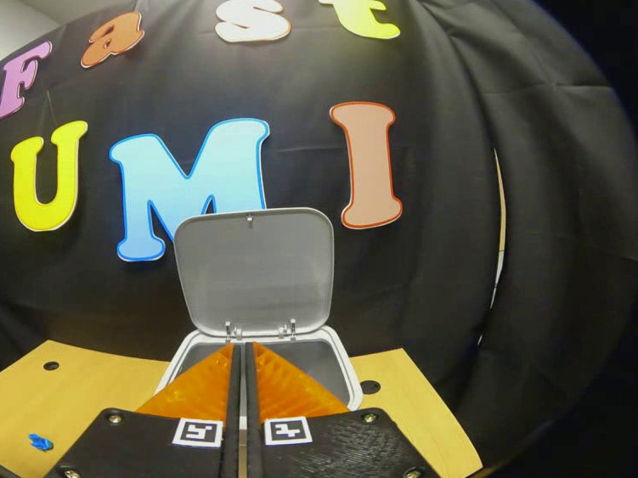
Q1. How far is the spot at (342, 396) from me, looking through this camera? Report lengths in centimeters. A rough figure will do. Use a full sentence.
A1. The spot at (342, 396) is at a depth of 25 cm.

Q2. Kindly provide the distance between the spot at (197, 55) and the spot at (43, 225). Report lengths in centimeters. A rough figure will do. Use a full sentence.
A2. The spot at (197, 55) and the spot at (43, 225) sit about 64 cm from each other.

Q3. How far from the camera would you say the spot at (100, 304) is? Report lengths in centimeters. A rough figure will do. Use a full sentence.
A3. In camera coordinates, the spot at (100, 304) has a depth of 52 cm.

